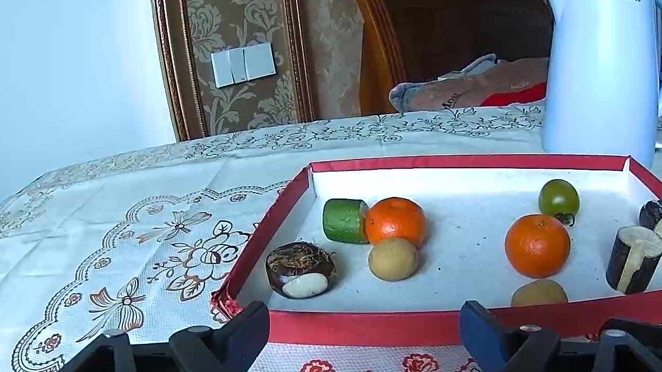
<question>Between the tray and the orange at column 538, row 242, which is further from where the shot was taken? Reply in plain English.</question>
<answer>Farther: the tray</answer>
<question>For the log: distance between the tan round fruit at column 393, row 259 and the tray at column 472, row 198? Reply in plain English.</question>
<answer>Close to 0.132 metres.</answer>
<question>For a two-finger grasp, how wide is the tan round fruit at column 393, row 259? Reply in plain English.</question>
<answer>Probably around 0.031 metres.</answer>
<question>Where along the depth axis is the tan round fruit at column 393, row 259, counting from the camera? Reply in plain English.</question>
<answer>Depth: 0.240 metres.</answer>
